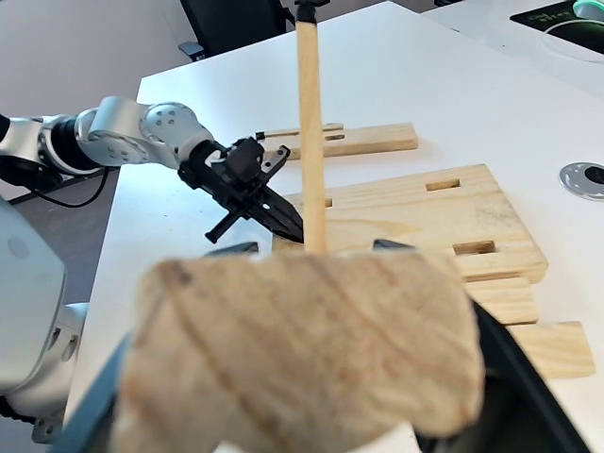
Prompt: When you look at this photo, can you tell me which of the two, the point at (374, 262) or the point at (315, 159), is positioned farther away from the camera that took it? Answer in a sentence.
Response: For the point at (374, 262) versus the point at (315, 159), the deeper object is the point at (315, 159).

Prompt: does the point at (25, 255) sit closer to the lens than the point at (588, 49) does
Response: Yes.

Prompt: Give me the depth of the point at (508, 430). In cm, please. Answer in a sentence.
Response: Looking through the camera, the point at (508, 430) is about 5.0 centimeters away.

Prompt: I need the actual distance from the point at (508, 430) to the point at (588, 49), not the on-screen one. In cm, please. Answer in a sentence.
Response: Measured in 3D, the distance from the point at (508, 430) to the point at (588, 49) is 70.2 centimeters.

